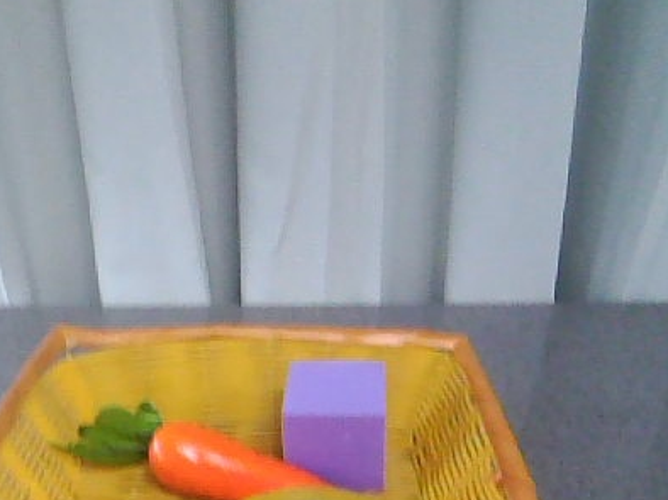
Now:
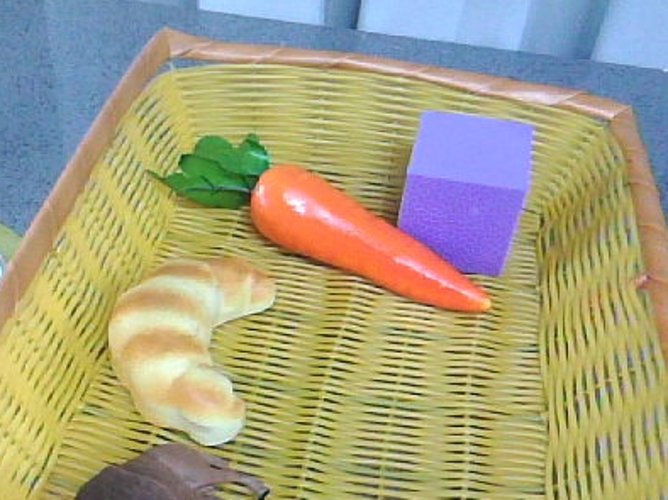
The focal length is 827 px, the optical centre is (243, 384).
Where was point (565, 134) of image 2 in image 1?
[417, 366]
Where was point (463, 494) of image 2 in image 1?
out of view
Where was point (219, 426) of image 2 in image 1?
out of view
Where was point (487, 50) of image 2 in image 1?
[353, 306]
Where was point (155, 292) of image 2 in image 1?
out of view
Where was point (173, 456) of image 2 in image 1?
out of view
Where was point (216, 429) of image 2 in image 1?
out of view
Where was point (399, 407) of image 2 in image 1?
out of view
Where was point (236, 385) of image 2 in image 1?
out of view
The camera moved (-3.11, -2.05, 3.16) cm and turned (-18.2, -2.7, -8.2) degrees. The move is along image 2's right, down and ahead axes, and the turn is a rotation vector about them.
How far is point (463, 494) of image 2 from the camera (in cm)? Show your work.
Same point in image 1: out of view, so can't triangulate
Depth by eye ~ 36.3 cm
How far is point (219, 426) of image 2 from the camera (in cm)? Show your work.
Same point in image 1: out of view, so can't triangulate
Depth by eye ~ 36.7 cm
